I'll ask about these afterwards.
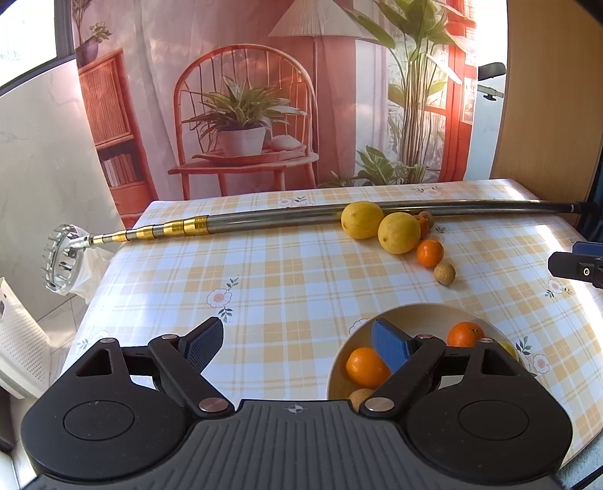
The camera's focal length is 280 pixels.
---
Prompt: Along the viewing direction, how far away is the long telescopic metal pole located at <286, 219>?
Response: About 431 mm from the camera.

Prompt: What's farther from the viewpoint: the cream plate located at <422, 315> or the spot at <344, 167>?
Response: It would be the spot at <344, 167>.

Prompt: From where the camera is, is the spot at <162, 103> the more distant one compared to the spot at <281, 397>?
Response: yes

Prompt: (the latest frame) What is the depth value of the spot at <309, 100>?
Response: It's about 691 mm away.

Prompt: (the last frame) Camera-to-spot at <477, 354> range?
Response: That's 76 mm.

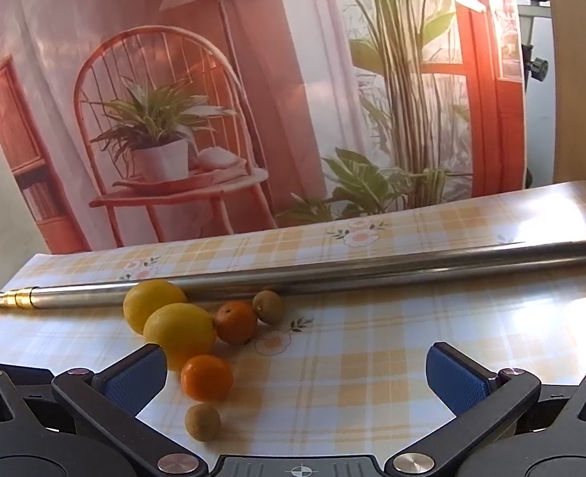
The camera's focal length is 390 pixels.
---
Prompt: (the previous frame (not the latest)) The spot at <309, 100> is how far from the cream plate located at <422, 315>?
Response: Approximately 651 mm.

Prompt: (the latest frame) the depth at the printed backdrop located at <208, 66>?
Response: The depth is 679 mm.

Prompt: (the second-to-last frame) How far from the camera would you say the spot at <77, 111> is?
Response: About 720 mm.

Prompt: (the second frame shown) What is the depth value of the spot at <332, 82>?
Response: Somewhere near 657 mm.

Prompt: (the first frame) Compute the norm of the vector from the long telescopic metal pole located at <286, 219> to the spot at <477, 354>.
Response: Approximately 373 mm.

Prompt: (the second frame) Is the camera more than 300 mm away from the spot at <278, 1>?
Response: yes

